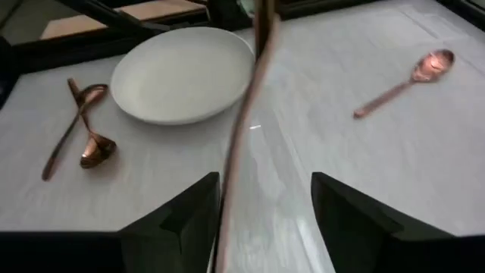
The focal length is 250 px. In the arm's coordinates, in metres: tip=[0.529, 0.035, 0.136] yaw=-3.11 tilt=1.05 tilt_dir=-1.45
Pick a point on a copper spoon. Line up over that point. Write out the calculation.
Copper spoon: at (100, 149)
Going straight down, the gripper lands at: (278, 253)
Gap right in the image ≈ -0.188 m
Gap up in the image ≈ 0.107 m
Image right, in the arm's axes = (cos(yaw), sin(yaw)) = (cos(-3.11), sin(-3.11)) = (-1.000, -0.032)
Image up, in the arm's axes = (-sin(yaw), cos(yaw)) = (0.032, -1.000)
Move = gap right × image right + gap up × image up = -0.188 × (-1.000, -0.032) + 0.107 × (0.032, -1.000) = (0.191, -0.101) m
New position = tip + move = (0.529, 0.035) + (0.191, -0.101) = (0.720, -0.066) m
Distance to move = √(0.191² + (-0.101)²) = 0.216 m
Already lined up (within 0.02 m)? 0.216 ≥ 0.02, so no
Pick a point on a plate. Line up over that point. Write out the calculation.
Plate: at (180, 78)
Going straight down, the gripper lands at: (278, 253)
Gap right in the image ≈ -0.119 m
Gap up in the image ≈ 0.231 m
Image right, in the arm's axes = (cos(yaw), sin(yaw)) = (cos(-3.11), sin(-3.11)) = (-1.000, -0.032)
Image up, in the arm's axes = (-sin(yaw), cos(yaw)) = (0.032, -1.000)
Move = gap right × image right + gap up × image up = -0.119 × (-1.000, -0.032) + 0.231 × (0.032, -1.000) = (0.126, -0.227) m
New position = tip + move = (0.529, 0.035) + (0.126, -0.227) = (0.655, -0.192) m
Distance to move = √(0.126² + (-0.227)²) = 0.260 m
Already lined up (within 0.02 m)? 0.260 ≥ 0.02, so no
